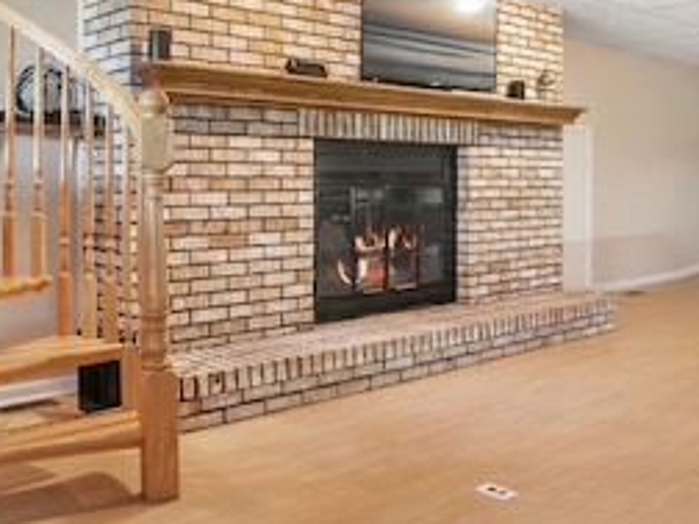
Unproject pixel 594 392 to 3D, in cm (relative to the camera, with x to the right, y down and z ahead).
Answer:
(116, 60, 382)

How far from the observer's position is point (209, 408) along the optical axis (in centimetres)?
327

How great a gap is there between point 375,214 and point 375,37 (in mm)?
1049

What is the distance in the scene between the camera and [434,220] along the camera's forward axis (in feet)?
16.4

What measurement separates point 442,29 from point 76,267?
268 centimetres

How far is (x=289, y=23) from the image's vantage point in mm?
4063

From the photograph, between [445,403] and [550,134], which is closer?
[445,403]

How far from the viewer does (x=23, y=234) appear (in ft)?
11.7

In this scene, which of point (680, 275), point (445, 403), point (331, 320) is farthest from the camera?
point (680, 275)

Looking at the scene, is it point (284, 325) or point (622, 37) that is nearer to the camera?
point (284, 325)

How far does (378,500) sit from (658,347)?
2850 millimetres

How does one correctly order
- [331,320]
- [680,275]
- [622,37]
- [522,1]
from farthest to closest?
1. [680,275]
2. [622,37]
3. [522,1]
4. [331,320]

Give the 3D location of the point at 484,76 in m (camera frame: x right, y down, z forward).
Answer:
(0.87, -1.22, 4.99)

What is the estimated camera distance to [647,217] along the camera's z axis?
25.5 ft

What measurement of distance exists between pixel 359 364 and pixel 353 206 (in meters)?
1.12

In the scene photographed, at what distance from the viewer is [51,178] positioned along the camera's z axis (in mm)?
3637

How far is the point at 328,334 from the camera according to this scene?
4.07 m

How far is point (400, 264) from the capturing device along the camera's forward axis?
15.9 feet

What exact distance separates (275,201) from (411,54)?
4.32 ft

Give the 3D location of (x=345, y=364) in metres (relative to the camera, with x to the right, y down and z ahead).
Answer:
(-0.03, 0.47, 3.73)

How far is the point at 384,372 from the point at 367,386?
0.12 m

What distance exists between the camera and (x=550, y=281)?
224 inches

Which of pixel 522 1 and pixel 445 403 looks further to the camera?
pixel 522 1
